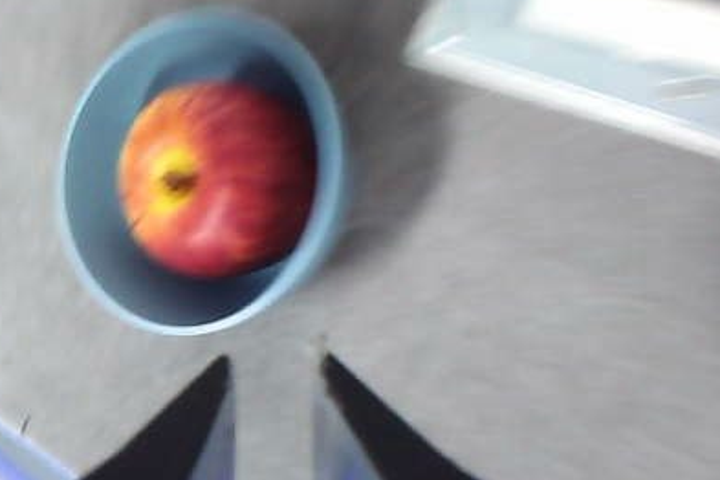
Suppose the blue bowl @ column 211, row 43 gets flicked horizontally so it crosses the whole picture before leaving. Does it go left or right?
Options: left | right
right
If this image were projected onto a see-through screen, is the blue bowl @ column 211, row 43 on the left or right for viewers behind the screen?
Options: right | left
right
Moving the apple @ column 218, row 154 away from the photo's centre by pulling: which side is the puller on, left or right?
Options: left | right
left
